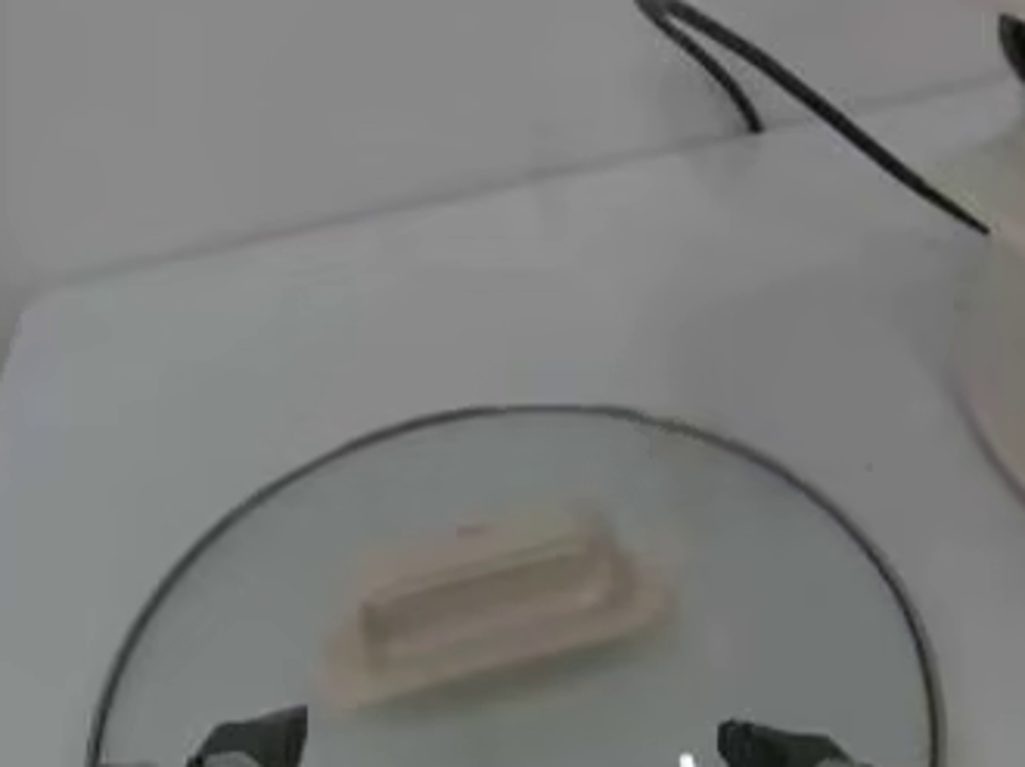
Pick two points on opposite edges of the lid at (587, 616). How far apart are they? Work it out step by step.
Actual size ≈ 27.2 cm
Edges: (150, 616), (914, 616)
Size in pixels = 914 - 150 = 764 px
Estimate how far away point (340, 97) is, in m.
0.564
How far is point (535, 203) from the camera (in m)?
0.589
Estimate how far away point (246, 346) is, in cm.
51.7
